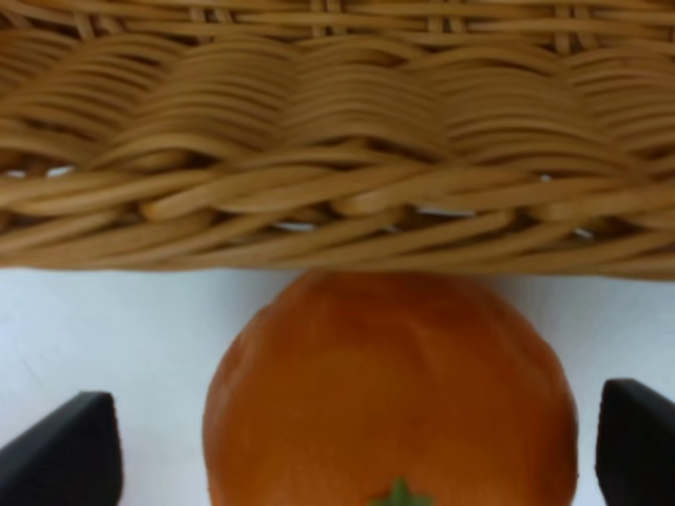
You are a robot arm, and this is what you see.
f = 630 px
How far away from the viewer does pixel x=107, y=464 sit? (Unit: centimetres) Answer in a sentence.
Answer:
In camera coordinates, pixel x=107, y=464 has a depth of 11.4 cm.
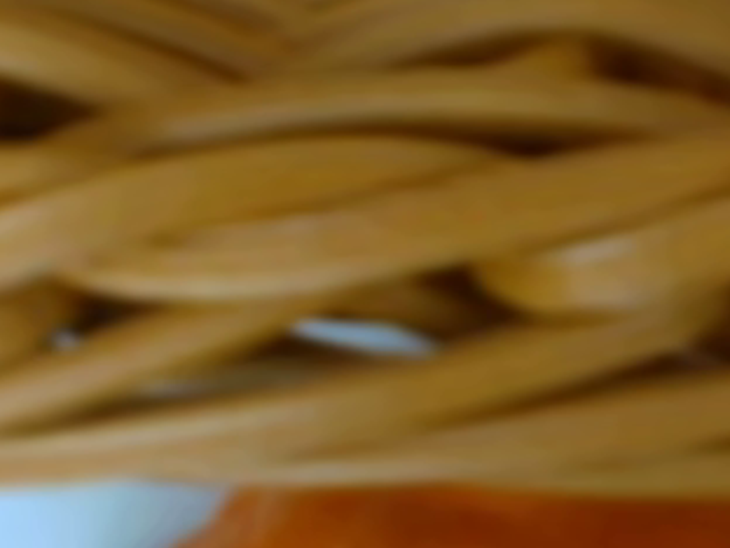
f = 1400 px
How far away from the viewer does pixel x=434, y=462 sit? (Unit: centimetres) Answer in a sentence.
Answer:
In camera coordinates, pixel x=434, y=462 has a depth of 5.3 cm.
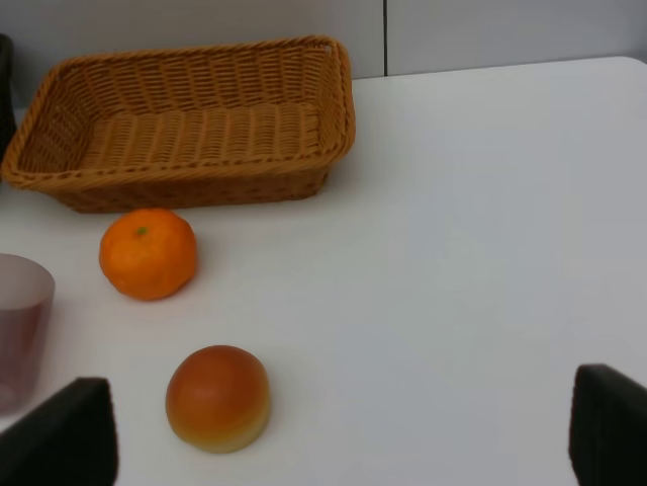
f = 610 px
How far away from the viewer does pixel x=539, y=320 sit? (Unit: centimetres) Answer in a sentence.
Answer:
In camera coordinates, pixel x=539, y=320 has a depth of 42.2 cm.
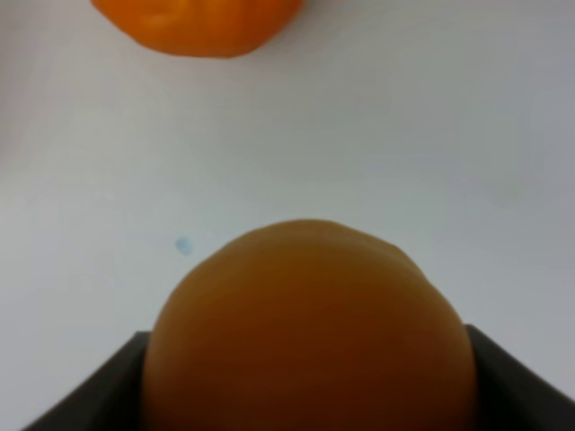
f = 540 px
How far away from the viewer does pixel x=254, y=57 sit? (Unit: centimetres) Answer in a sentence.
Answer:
In camera coordinates, pixel x=254, y=57 has a depth of 20.0 cm.
